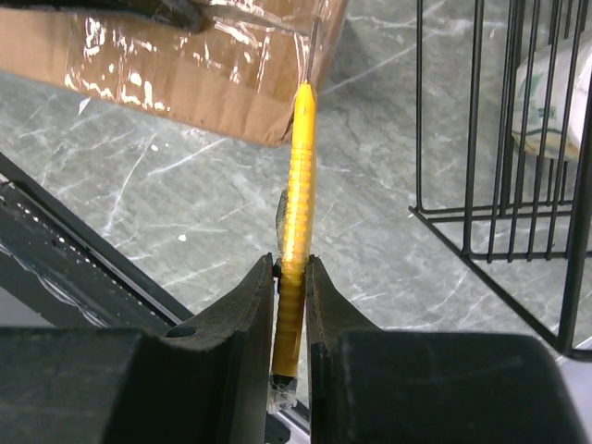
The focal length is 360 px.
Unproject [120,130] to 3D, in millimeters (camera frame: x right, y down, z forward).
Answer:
(-199, -98, 396)

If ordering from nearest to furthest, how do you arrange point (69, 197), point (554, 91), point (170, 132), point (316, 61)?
point (316, 61) → point (554, 91) → point (170, 132) → point (69, 197)

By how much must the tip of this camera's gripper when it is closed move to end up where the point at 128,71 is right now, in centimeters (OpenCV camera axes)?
(-7.3, -8.5, 1.2)

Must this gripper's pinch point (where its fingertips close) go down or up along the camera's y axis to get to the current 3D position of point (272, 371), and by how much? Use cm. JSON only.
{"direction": "down", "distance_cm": 3.0}

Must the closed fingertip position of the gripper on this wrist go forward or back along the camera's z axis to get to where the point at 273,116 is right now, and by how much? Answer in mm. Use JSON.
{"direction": "forward", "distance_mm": 19}

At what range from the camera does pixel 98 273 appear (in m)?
0.452

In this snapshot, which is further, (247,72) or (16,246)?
(16,246)

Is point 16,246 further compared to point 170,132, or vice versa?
point 16,246

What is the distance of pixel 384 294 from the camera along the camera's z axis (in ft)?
1.405

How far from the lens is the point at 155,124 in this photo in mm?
390

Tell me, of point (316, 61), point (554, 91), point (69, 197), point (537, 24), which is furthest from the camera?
point (69, 197)

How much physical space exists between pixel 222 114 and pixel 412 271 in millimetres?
316

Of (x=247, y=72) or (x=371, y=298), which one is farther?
(x=371, y=298)

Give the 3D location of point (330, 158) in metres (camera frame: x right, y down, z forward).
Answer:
(0.029, -0.065, 0.385)

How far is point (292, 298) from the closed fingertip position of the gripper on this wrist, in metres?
0.025

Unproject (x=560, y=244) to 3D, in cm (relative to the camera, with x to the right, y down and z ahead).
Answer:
(27.9, 2.7, 39.1)

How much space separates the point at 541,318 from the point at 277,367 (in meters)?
0.423

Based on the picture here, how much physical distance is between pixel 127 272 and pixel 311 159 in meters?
0.400

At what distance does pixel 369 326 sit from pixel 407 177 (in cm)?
32.6

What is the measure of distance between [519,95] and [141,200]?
39.5 centimetres

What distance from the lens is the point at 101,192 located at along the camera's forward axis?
420mm

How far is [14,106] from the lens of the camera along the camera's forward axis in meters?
0.398

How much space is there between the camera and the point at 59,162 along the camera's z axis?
413mm

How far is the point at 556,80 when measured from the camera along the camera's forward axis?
266mm

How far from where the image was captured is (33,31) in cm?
15.8

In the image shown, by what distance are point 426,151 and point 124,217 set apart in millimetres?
349

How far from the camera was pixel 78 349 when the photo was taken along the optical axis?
33mm
